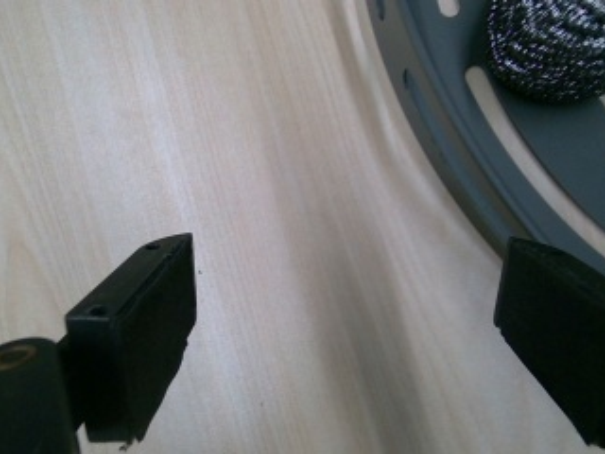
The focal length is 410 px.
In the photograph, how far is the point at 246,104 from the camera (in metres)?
0.16

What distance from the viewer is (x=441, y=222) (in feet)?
0.52

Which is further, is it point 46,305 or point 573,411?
point 46,305

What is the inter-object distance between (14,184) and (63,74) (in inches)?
1.96

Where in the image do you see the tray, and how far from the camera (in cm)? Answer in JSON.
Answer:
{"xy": [568, 199], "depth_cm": 15.7}

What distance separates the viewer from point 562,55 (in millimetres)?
128

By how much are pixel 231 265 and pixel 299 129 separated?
6.0cm

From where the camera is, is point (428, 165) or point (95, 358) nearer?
point (95, 358)

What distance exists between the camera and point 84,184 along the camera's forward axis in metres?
0.17

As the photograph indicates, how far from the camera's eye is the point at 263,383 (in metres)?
0.16

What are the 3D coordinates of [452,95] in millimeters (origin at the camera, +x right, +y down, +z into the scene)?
(59, -51, 159)

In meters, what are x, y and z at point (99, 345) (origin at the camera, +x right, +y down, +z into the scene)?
(-0.032, 0.018, 0.064)

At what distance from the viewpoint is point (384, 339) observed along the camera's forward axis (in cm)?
15.9

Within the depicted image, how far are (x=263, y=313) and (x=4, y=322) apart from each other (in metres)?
0.11

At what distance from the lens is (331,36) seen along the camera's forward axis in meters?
0.16

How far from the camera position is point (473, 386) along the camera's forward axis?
15.7 cm

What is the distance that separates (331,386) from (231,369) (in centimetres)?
4.0

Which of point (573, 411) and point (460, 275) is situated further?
point (460, 275)
